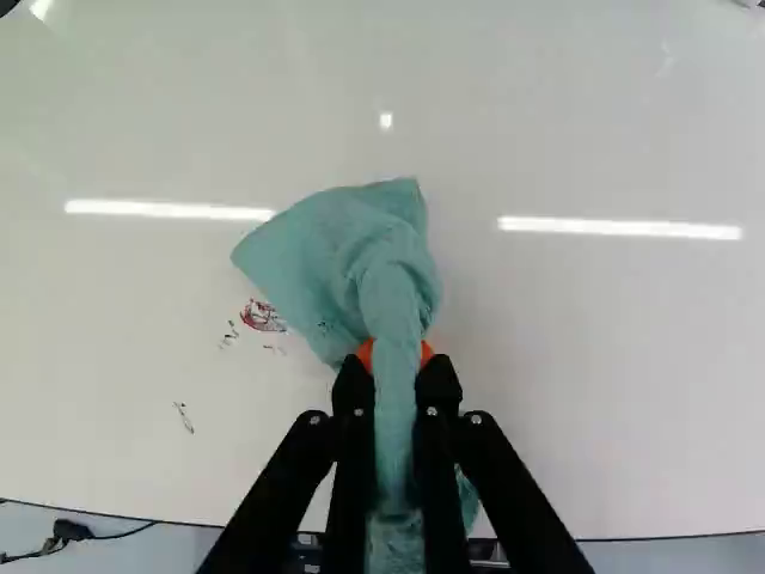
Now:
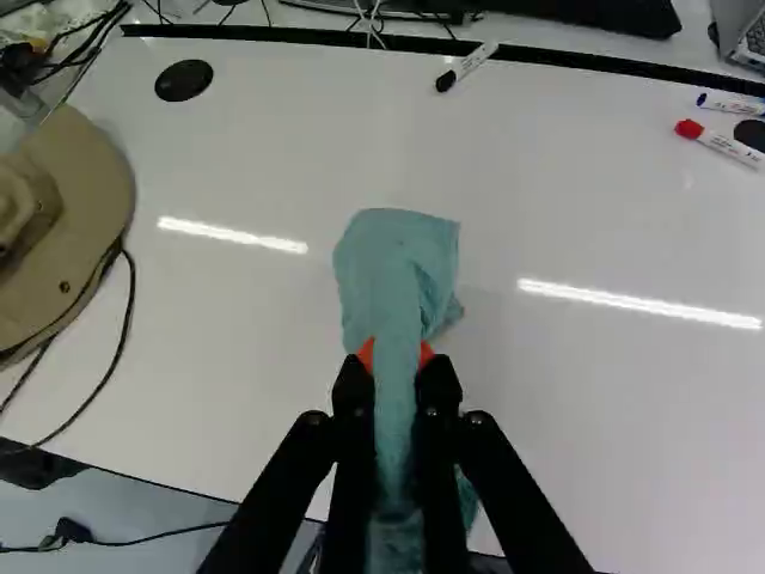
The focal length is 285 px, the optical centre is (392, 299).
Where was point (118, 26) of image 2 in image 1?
out of view
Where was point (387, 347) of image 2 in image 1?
moved
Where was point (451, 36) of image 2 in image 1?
out of view
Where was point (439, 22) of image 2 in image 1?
out of view
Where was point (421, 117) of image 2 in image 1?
out of view
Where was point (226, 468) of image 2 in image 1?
[81, 479]
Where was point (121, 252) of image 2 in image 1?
out of view
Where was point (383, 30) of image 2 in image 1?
out of view
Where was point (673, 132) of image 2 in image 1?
out of view
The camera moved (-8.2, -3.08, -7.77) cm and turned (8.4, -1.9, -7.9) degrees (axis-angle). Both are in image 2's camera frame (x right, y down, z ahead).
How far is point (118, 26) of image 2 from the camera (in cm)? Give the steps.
Same point in image 1: out of view, so can't triangulate
Depth by eye ≈ 46.3 cm
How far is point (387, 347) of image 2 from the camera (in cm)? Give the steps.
Same point in image 1: it moved, so can't triangulate
Depth by eye ≈ 12.6 cm
